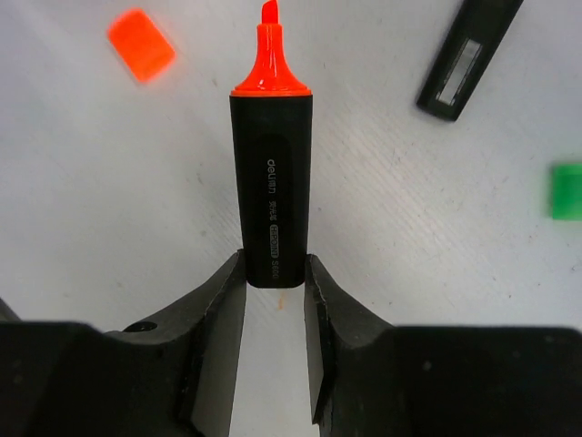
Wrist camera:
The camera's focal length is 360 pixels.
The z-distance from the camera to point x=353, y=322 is 80 millimeters.
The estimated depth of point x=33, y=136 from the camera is 221 millimeters.
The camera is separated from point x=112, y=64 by 212 millimeters.
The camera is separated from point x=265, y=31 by 105 millimeters.
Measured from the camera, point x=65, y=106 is 217 millimeters away.
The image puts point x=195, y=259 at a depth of 221 millimeters.
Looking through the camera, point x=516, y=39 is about 193 millimeters away.
